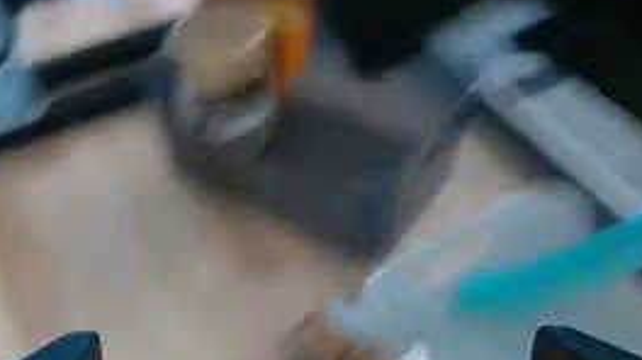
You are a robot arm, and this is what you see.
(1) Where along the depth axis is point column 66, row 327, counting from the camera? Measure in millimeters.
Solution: Its depth is about 472 millimeters.
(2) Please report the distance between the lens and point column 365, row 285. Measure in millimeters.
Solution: Point column 365, row 285 sits about 493 millimeters away.
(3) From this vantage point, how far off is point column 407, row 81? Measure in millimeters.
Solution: The camera is 630 millimeters from point column 407, row 81.
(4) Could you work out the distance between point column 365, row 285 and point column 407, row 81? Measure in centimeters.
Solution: About 20.1 centimeters, straight-line.
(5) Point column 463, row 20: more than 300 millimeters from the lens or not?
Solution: no
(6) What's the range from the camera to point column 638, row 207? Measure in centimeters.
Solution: 52.3 centimeters or so.
